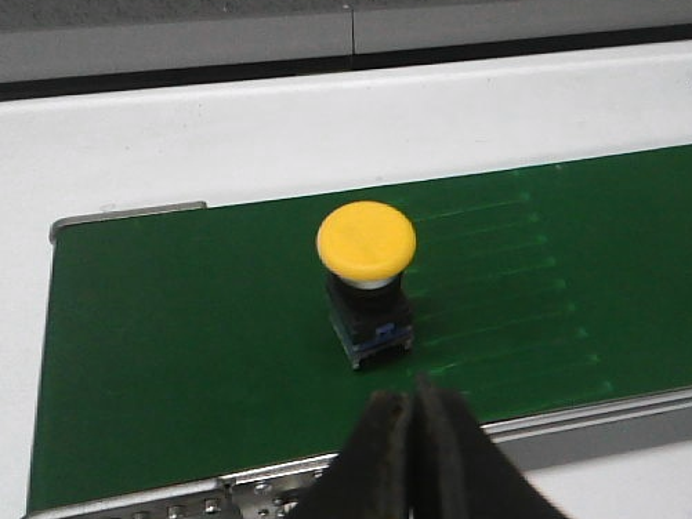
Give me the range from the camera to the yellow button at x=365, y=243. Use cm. Looks like 25 cm.
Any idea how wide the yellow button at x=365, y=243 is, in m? Somewhere near 0.04 m.
